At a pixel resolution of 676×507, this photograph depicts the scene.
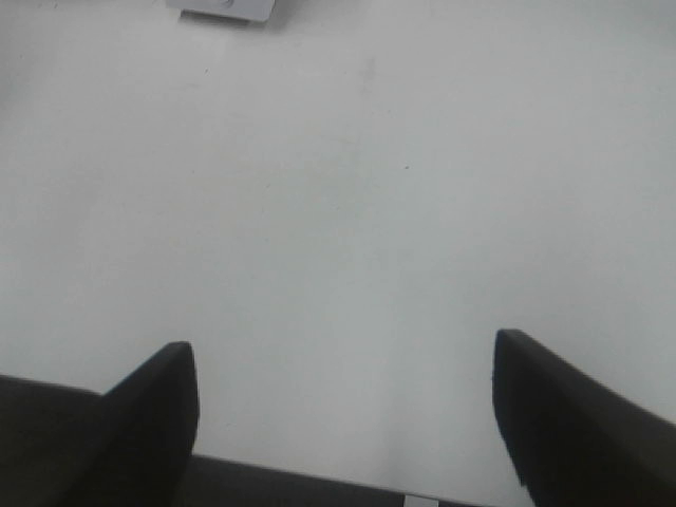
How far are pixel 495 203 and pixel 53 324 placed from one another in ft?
1.062

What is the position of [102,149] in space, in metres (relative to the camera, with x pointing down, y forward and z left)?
(-0.066, 0.416, 0.184)

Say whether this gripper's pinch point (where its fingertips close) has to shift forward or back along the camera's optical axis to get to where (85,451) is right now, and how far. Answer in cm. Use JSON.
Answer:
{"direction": "back", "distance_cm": 4.1}

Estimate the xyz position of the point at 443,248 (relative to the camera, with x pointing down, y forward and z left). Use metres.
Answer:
(0.010, 0.380, -0.076)

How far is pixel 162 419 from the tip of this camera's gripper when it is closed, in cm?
4.2

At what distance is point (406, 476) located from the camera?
31.0 centimetres

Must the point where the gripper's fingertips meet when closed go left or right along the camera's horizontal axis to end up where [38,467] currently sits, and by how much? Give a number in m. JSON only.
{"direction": "left", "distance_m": 0.045}

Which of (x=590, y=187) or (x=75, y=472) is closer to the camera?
(x=75, y=472)

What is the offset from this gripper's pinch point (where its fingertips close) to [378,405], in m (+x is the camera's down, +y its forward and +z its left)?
(0.066, 0.211, -0.020)

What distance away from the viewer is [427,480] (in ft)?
1.015

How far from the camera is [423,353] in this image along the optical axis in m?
0.343

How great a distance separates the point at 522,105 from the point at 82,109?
1.192 feet

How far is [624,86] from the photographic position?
0.466 metres

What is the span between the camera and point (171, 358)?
0.348 feet

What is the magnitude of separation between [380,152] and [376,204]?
0.159 ft

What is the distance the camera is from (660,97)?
462 mm

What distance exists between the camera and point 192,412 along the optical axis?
0.114 meters

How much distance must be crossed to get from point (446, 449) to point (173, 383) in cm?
25.4

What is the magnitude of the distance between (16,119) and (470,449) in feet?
1.370

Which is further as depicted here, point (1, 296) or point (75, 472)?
point (1, 296)

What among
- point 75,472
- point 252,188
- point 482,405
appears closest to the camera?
point 75,472

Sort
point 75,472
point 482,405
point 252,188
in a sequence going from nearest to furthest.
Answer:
point 75,472 < point 482,405 < point 252,188

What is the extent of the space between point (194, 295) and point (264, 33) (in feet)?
0.831

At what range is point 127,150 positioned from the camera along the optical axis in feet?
1.363

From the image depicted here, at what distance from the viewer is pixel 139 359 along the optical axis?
0.346 metres

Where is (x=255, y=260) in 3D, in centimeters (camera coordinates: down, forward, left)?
(1.9, 37.3, 5.9)
